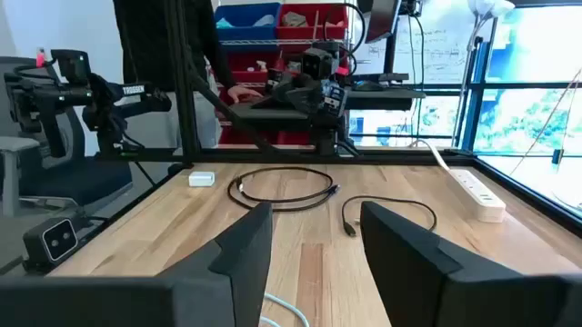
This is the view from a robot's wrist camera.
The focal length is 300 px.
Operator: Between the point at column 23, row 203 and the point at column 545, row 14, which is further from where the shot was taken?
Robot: the point at column 545, row 14
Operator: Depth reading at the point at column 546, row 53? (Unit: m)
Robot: 3.11 meters
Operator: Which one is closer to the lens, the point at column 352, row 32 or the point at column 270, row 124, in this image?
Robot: the point at column 270, row 124
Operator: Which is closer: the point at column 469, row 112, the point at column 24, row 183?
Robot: the point at column 24, row 183
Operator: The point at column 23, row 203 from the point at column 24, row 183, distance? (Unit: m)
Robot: 0.09 meters
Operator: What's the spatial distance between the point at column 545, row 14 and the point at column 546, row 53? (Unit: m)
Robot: 0.38 meters
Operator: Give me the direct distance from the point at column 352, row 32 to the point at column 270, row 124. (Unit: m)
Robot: 1.94 meters
